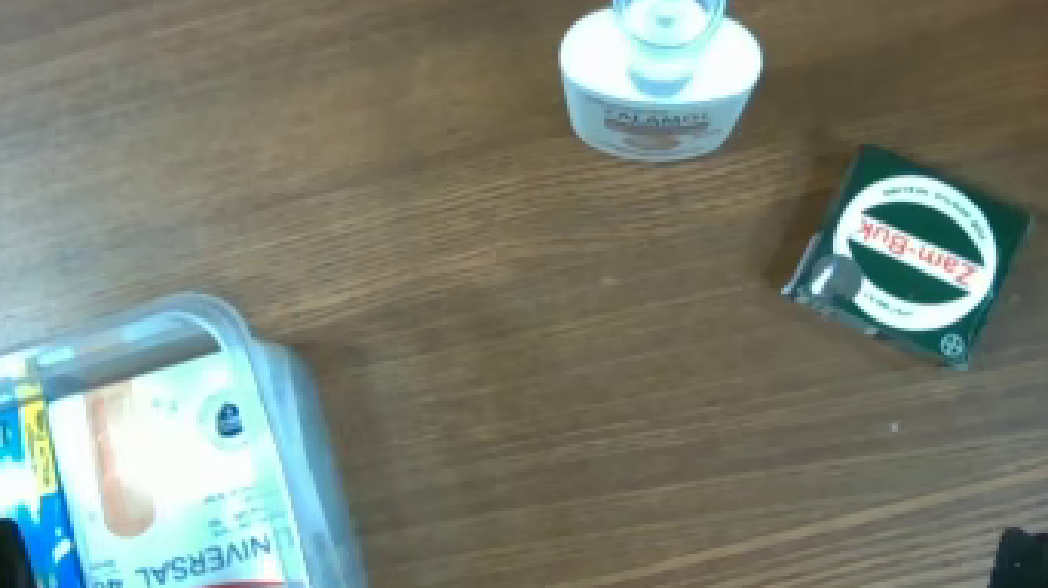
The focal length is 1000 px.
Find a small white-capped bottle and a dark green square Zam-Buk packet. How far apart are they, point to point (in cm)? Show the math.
Small white-capped bottle: pixel (657, 56), depth ≈ 28.6 cm
Dark green square Zam-Buk packet: pixel (908, 255), depth ≈ 35.7 cm
Gap in the image plane ≈ 11.6 cm
Depth gap = 35.7 - 28.6 = 7.1 cm
Straight-line distance = √(gap in the image plane² + depth gap²) = √(11.6² + 7.1²) = 13.6 cm
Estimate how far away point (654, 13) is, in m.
0.27
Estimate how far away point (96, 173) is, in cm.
41.8
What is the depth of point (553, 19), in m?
0.41
